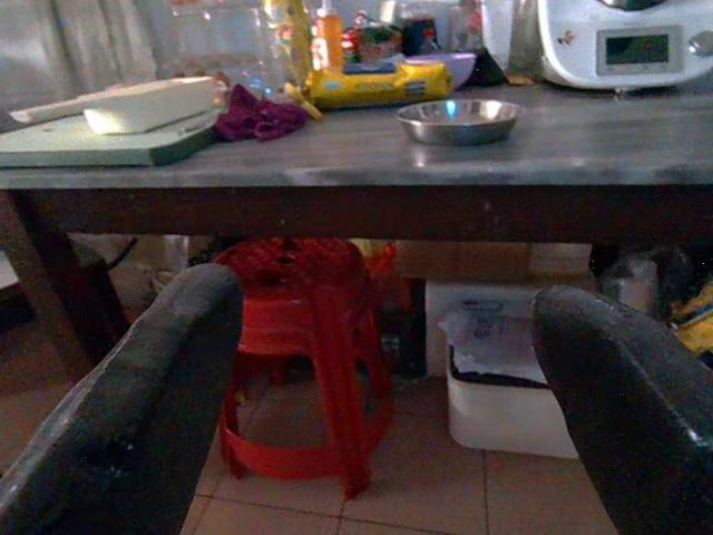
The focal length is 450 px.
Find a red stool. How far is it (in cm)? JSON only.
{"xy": [308, 305], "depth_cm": 73.6}
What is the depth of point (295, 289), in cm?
75.2
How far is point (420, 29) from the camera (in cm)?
94.3
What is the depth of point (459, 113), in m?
0.59
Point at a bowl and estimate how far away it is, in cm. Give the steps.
Location: (429, 125)
Edges: (400, 122), (515, 122)
Size in pixels = 515 − 400 = 115 px
Actual size ≈ 12.9 cm
Depth = focal length × actual size / size in pixels = 450 × 12.9 / 115 = 50.5 cm
